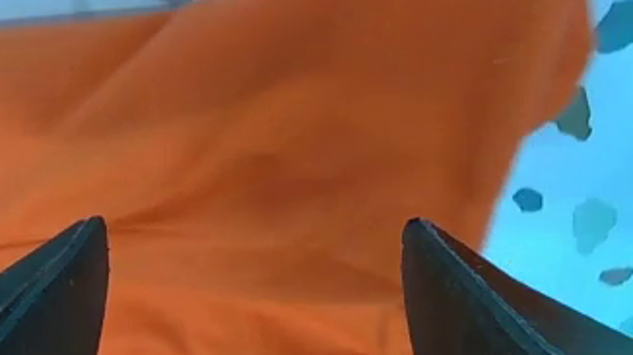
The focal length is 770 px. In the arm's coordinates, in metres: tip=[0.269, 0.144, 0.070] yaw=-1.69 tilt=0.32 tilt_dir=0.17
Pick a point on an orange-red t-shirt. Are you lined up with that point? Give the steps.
Orange-red t-shirt: at (167, 97)
Where the gripper would land: (275, 101)
Gap right in the image ≈ -0.027 m
Gap up in the image ≈ 0.000 m
Image right, in the arm's axes = (cos(yaw), sin(yaw)) = (cos(-1.69), sin(-1.69)) = (-0.119, -0.993)
Image up, in the arm's axes = (-sin(yaw), cos(yaw)) = (0.993, -0.119)
Move = gap right × image right + gap up × image up = -0.027 × (-0.119, -0.993) + 0.000 × (0.993, -0.119) = (0.003, 0.027) m
Target = tip + move = (0.269, 0.144) + (0.003, 0.027) = (0.272, 0.171) m
Length of the move = √(0.003² + 0.027²) = 0.027 m
Lined up (within 0.02 m)? 0.027 ≥ 0.02, so no
